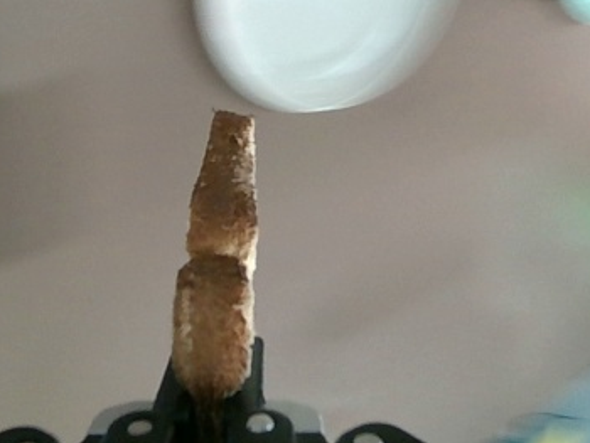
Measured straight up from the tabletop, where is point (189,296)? 29.4 centimeters
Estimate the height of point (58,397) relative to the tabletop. 0.0 centimeters
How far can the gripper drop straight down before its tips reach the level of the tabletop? 28.0 centimeters
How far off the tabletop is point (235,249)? 28.8 centimeters
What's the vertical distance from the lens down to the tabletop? 39.1 centimeters
